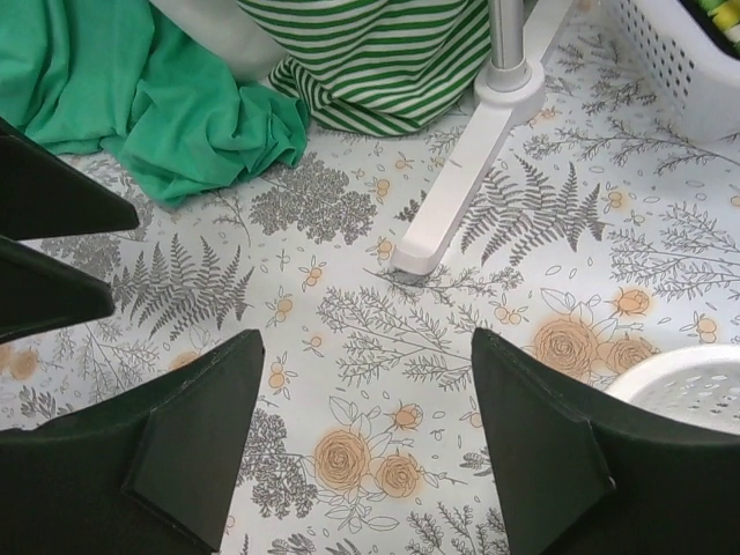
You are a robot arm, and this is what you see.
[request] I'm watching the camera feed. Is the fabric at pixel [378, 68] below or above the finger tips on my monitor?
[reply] above
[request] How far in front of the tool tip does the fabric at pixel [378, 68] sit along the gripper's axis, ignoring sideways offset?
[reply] ~29.6 cm
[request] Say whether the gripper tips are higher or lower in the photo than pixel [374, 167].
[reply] lower
